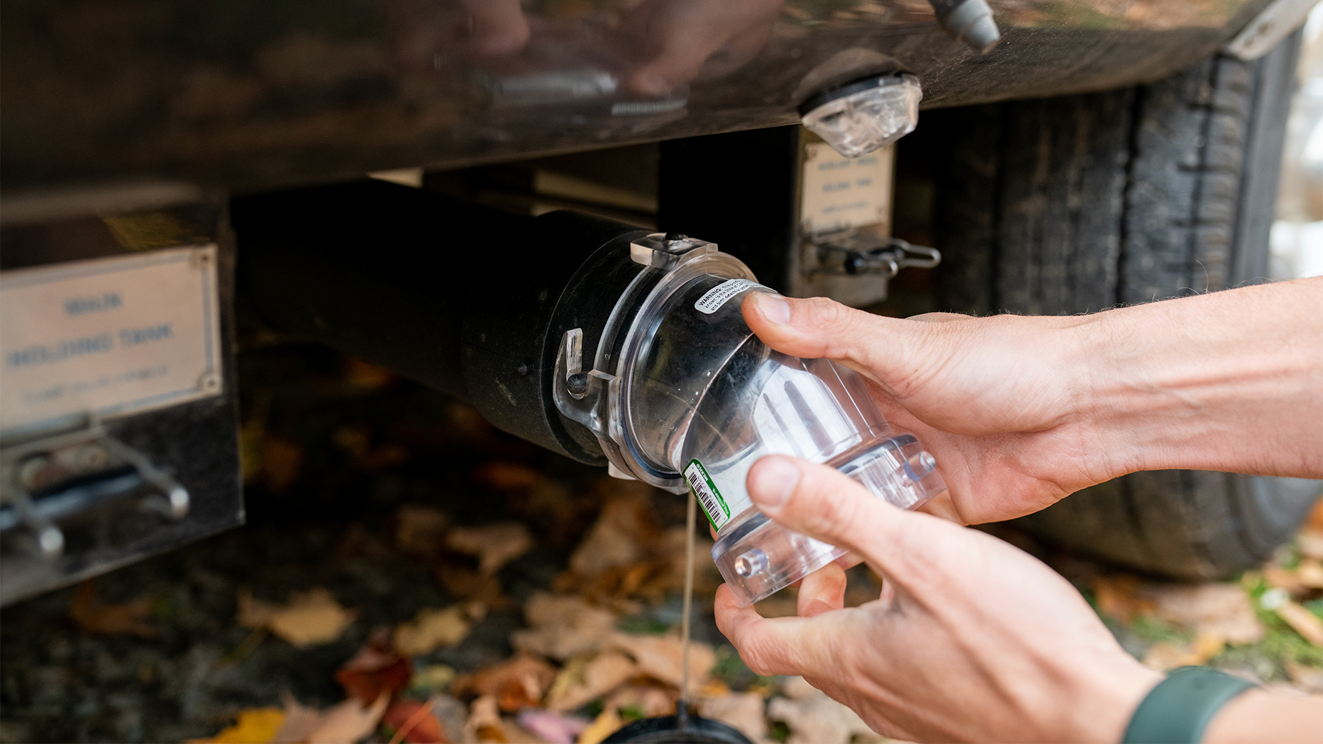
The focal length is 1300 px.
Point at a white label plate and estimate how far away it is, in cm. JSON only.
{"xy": [844, 189], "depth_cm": 68.1}
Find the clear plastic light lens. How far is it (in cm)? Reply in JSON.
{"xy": [868, 117], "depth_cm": 50.0}
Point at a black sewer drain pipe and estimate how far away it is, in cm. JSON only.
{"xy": [438, 293], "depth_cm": 56.8}
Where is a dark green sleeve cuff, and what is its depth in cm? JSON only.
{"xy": [1183, 706], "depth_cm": 42.5}
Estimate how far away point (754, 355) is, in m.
0.530
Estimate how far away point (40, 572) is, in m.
0.384
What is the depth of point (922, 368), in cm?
55.6
